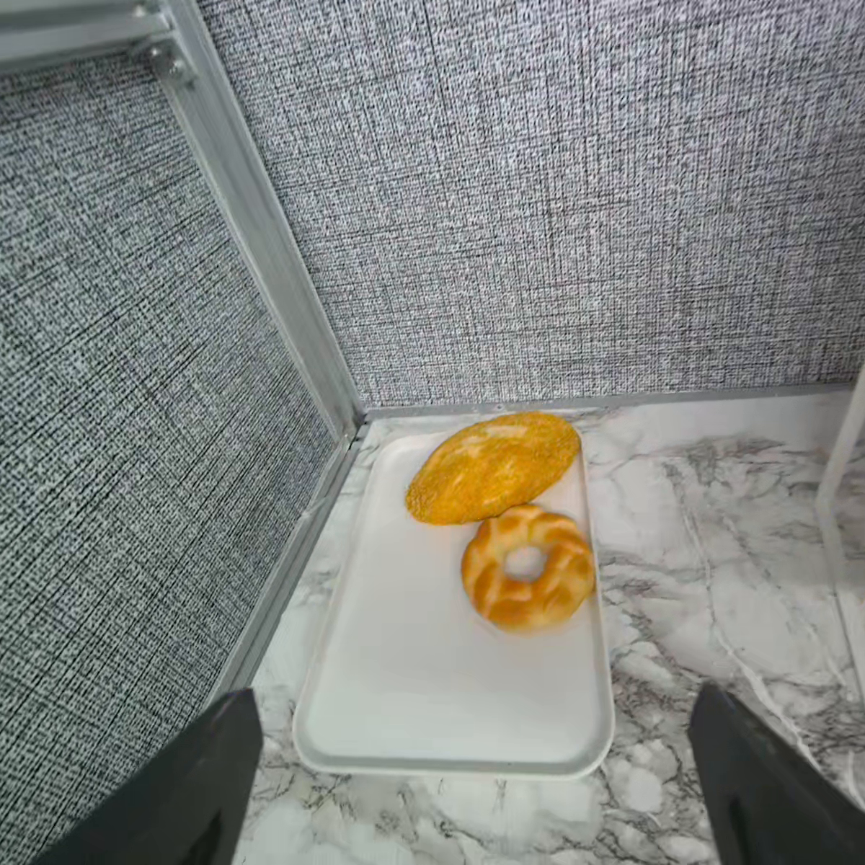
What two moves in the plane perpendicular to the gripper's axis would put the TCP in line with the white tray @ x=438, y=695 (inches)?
left by 0.8 inches and down by 8.2 inches
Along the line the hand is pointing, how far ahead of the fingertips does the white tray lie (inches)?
6.3 inches
